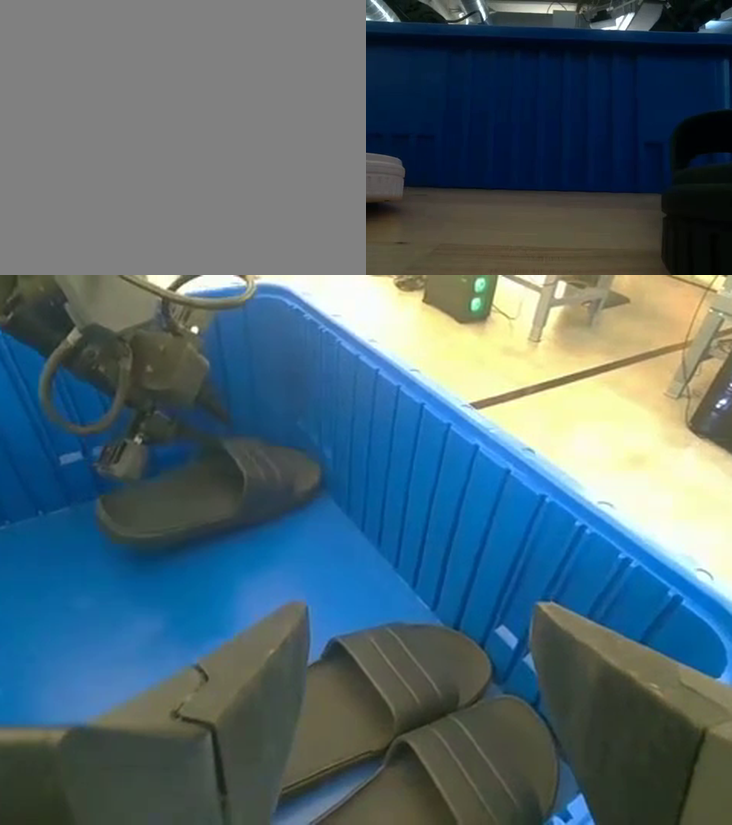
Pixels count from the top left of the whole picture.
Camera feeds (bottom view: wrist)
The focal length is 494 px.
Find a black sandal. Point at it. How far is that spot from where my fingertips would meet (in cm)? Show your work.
Where the fingertips would meet: pixel (430, 631), depth ≈ 10.9 cm
Black sandal: pixel (213, 491), depth ≈ 53.3 cm
Ahead = object depth - fingertip depth = 53.3 - 10.9 = 42.4 cm
Right of the fingertips ≈ -19.3 cm
Down from the fingertips ≈ -7.9 cm
Distance = √(ahead² + right² + down²) = √(42.4² + (-19.3)² + (-7.9)²) = 47.3 cm
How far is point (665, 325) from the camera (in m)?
3.62
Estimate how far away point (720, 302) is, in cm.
244.0
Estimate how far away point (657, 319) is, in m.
3.69
